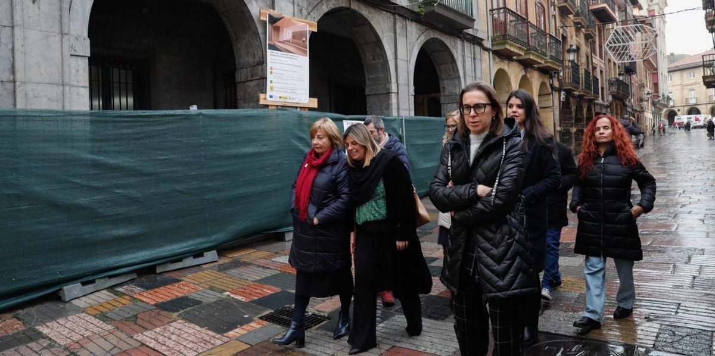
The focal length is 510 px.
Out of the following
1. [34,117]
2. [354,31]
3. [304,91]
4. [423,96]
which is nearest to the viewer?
[34,117]

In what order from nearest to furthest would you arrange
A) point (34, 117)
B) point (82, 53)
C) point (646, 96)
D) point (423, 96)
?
point (34, 117) → point (82, 53) → point (423, 96) → point (646, 96)

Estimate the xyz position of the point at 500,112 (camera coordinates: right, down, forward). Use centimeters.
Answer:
(79, -36, 283)

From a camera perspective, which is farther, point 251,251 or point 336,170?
point 251,251

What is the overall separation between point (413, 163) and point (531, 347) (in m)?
8.08

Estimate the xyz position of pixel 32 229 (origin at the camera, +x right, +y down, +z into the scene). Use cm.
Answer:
(-300, 48, 471)

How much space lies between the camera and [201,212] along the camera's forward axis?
616 cm

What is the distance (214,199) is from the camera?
20.7 ft

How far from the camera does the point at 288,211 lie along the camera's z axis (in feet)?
24.3

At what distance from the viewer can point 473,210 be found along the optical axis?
2.66 m

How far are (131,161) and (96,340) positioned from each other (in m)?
2.09

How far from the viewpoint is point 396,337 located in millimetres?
3891

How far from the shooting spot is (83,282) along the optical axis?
202 inches

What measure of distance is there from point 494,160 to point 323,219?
1472 mm

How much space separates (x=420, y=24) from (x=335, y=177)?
1090 centimetres

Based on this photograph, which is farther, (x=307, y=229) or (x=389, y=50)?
(x=389, y=50)

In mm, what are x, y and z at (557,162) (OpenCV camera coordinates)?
(1554, -118, 3955)

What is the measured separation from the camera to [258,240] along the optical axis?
7.47 m

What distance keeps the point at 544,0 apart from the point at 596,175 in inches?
888

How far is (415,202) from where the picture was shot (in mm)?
3820

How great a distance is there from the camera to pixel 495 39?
17.7 metres

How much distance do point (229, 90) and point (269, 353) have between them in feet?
32.1
